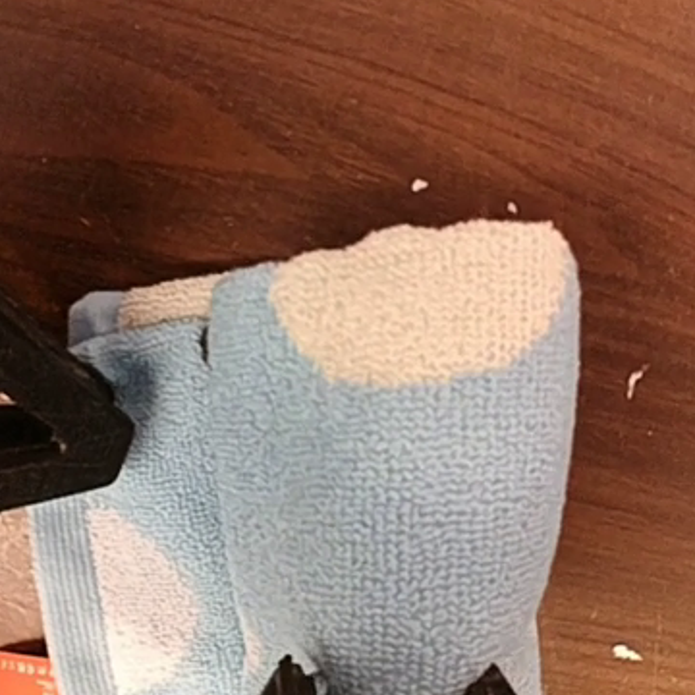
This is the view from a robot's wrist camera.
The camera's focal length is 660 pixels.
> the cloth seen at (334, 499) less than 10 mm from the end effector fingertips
No
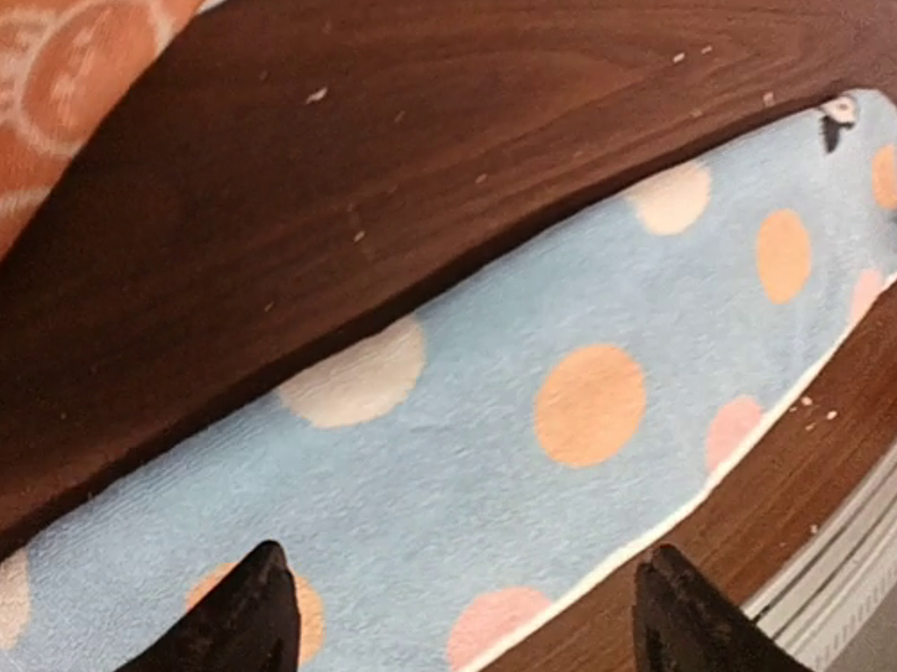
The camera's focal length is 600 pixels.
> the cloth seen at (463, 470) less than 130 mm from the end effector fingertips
Yes
